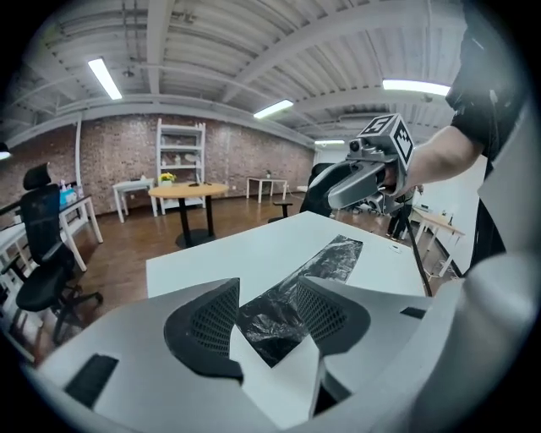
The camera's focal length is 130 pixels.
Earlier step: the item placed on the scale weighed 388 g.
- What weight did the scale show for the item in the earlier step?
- 388 g.
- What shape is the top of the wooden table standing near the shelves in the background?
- Round.
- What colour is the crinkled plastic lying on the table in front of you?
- The crinkled plastic is black.
- Please tell me the depth of point (254, 152) as seen from the camera.
- 4.21 m
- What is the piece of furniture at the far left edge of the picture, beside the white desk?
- It is an office chair on wheels.
- How far would I have to move to get from the spot near (334, 257) to point (247, 297) in a straight line?
- 0.29 m
- Can you tell how far the spot near (334, 257) is from the camera?
- 0.36 m
